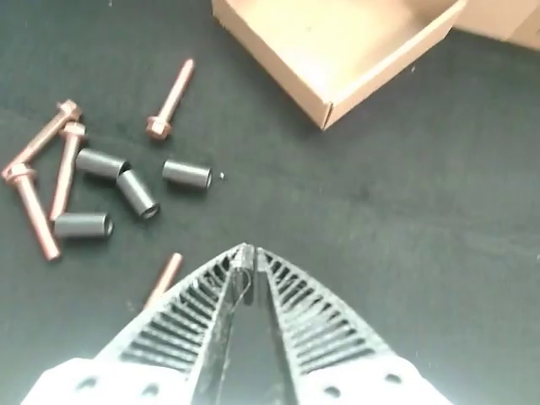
<question>Longest side of the dark metal sleeve near (130, 185) — how long?
1: 7.9 cm 2: 15.7 cm 3: 4.0 cm</question>
<answer>3</answer>
<question>How much jaw opening does the dark metal sleeve near (130, 185) require?
1: 1.6 cm 2: 3.3 cm</question>
<answer>1</answer>
